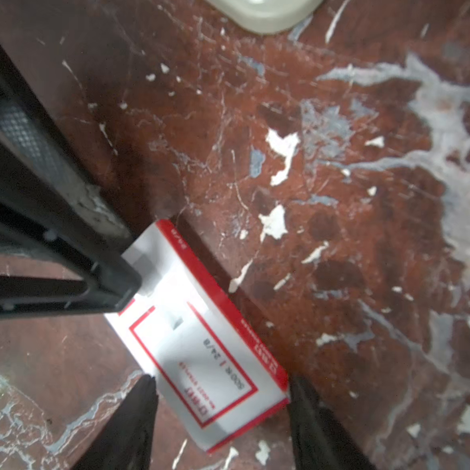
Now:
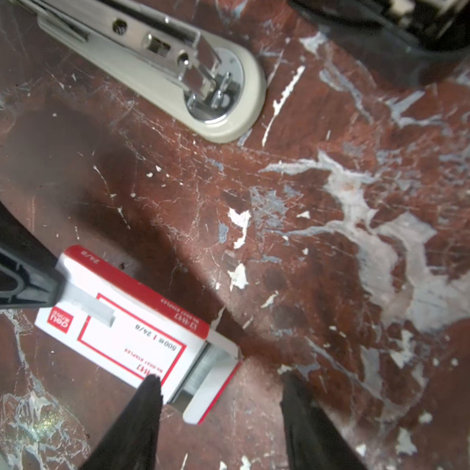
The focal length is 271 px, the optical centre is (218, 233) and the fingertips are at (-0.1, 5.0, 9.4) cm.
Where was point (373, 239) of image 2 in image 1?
[467, 176]
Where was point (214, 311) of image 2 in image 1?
[236, 266]
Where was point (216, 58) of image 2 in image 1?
out of view
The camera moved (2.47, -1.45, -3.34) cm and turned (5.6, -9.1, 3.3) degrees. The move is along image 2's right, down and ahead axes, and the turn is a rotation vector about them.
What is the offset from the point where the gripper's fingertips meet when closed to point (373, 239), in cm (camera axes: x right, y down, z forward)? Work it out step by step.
Match in image 1: (467, 176)
Lens distortion: small
With the camera's turn undone = (467, 176) rotated by (-5.6, 9.1, -3.3) degrees = (550, 178)
Disparity in x = 550 − 373 = 177 px
Pixels from centre = 550 − 218 = 332 px
Depth = (focal length × move right − pixels from centre × move ahead) / disparity = (271 × 2.47 − 332 × (-3.34)) / 177 = (669.37 − (-1108.88)) / 177 = 1778.25 / 177 = 10.0 cm
Right of the camera = (x − centre x) × depth / focal length = (373 − 218) × 10.0 / 271 = 5.7 cm
Down from the camera = (y − centre y) × depth / focal length = (239 − 233) × 10.0 / 271 = 0.2 cm
From the fingertips = (right, down, depth) − fingertips = (5.7, 0.2, 10.0) − (-0.1, 5.0, 9.4) = (5.8, -4.8, 0.6) cm
Between the fingers? no
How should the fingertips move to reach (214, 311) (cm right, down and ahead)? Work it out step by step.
Match in image 1: (236, 266)
Lens distortion: small
With the camera's turn undone = (236, 266) rotated by (-5.6, 9.1, -3.3) degrees = (284, 292)
Disparity in x = 284 − 214 = 70 px
Pixels from centre = 284 − 218 = 66 px
Depth = (focal length × move right − pixels from centre × move ahead) / disparity = (271 × 2.47 − 66 × (-3.34)) / 70 = (669.37 − (-220.44)) / 70 = 889.81 / 70 = 12.7 cm
Right of the camera ≈ -0.2 cm
Down from the camera ≈ 3.4 cm
From the fingertips = (right, down, depth) − fingertips = (-0.2, 3.4, 12.7) − (-0.1, 5.0, 9.4) = (-0.1, -1.6, 3.3) cm
Between the fingers? no
